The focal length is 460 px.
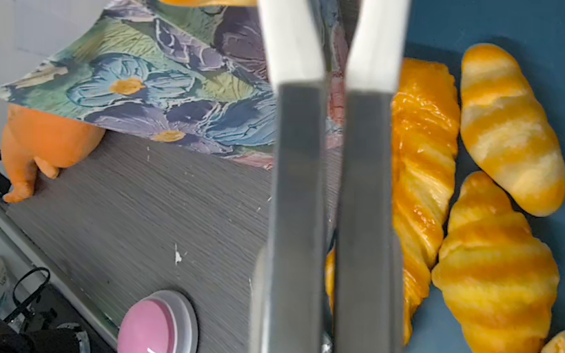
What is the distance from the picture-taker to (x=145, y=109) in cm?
30.2

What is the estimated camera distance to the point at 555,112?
331 millimetres

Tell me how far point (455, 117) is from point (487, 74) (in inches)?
1.52

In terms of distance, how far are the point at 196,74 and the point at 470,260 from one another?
0.694ft

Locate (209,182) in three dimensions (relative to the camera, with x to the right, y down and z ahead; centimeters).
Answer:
(-7.7, 0.4, 51.4)

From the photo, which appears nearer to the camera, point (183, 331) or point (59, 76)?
point (59, 76)

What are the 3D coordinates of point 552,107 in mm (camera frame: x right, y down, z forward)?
(206, -49, 333)

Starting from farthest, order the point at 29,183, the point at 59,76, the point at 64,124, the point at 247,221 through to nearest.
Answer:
the point at 29,183, the point at 64,124, the point at 247,221, the point at 59,76

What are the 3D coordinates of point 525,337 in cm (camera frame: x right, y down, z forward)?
(15.8, 9.7, 29.9)

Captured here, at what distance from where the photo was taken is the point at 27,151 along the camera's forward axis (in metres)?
0.624

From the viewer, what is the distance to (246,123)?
0.340 metres

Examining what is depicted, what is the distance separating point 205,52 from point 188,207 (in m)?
0.293

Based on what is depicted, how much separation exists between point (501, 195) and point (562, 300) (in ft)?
0.255

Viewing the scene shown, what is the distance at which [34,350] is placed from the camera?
509 millimetres

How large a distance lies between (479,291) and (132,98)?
250 millimetres

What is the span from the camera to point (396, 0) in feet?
0.224

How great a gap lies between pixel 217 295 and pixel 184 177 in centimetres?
12.8

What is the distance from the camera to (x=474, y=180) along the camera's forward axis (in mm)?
336

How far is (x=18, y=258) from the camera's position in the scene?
26.26 inches

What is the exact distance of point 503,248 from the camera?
0.304 meters

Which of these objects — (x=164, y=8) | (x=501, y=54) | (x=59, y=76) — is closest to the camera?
(x=164, y=8)

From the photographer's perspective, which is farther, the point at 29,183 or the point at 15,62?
the point at 29,183

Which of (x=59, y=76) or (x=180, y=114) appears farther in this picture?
(x=180, y=114)
